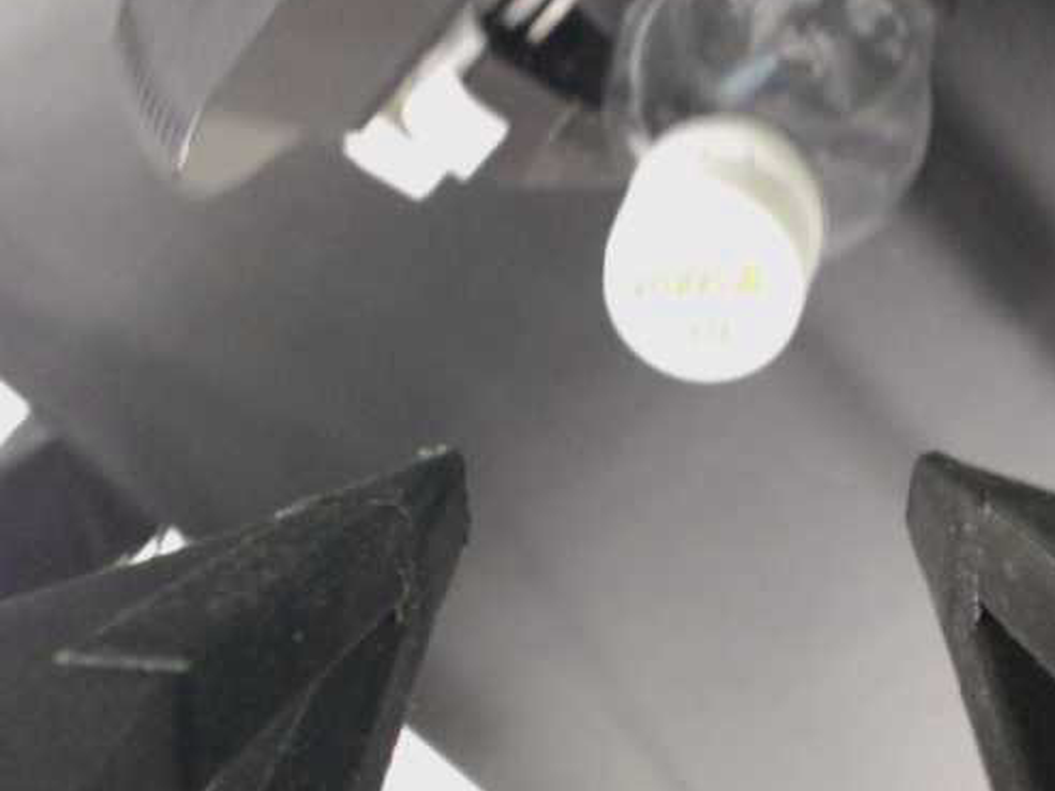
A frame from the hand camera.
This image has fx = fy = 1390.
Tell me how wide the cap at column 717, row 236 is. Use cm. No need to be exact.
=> 3
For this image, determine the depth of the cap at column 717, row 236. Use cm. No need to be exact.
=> 20
